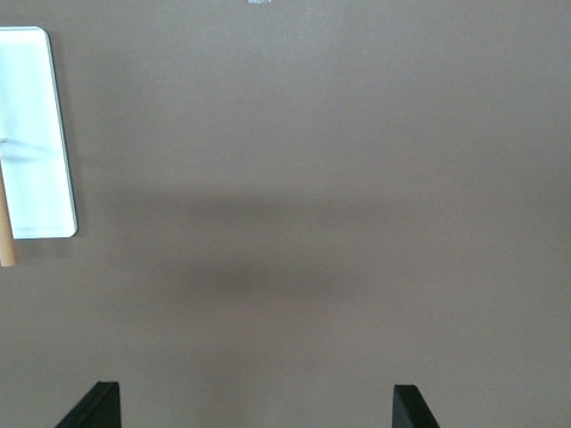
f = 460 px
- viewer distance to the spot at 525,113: 54.3 cm
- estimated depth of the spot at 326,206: 56.5 cm
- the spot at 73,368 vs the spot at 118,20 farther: the spot at 73,368
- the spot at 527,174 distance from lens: 56.2 cm
